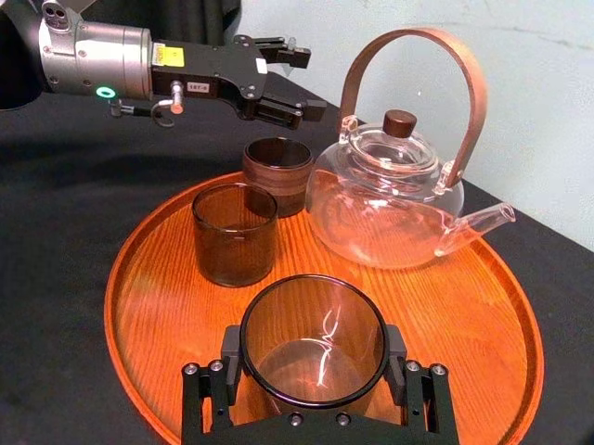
**If I'm looking through this camera, how far away is the round wooden tray near (138, 278) in inches? A rough figure will do. Number only.**
11

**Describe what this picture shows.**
A gripper holds a brown-tinted cup over a round orange wooden tray with two more cups and a clear glass teapot, while another robot arm reaches in from the upper left.

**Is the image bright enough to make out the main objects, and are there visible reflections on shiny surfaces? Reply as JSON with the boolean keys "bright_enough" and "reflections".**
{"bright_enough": true, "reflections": true}

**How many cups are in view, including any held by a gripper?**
There are three cups in view.

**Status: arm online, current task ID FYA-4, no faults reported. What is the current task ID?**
FYA-4

**How far away does the spot at pixel (48, 143) sit from the point where this was shot in inches? A rough figure will do. Number only.**
18

